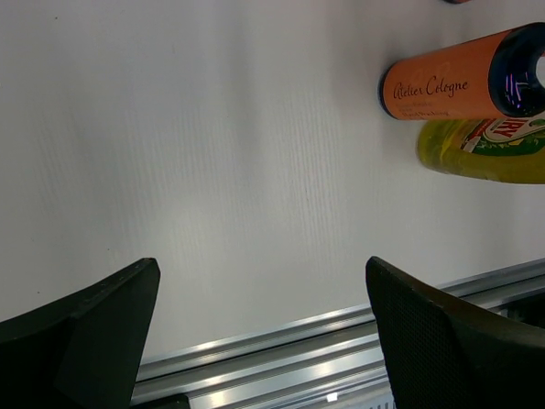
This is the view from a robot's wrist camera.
fingertip-to-yellow bottle at pixel (501, 150) distance: 0.244 metres
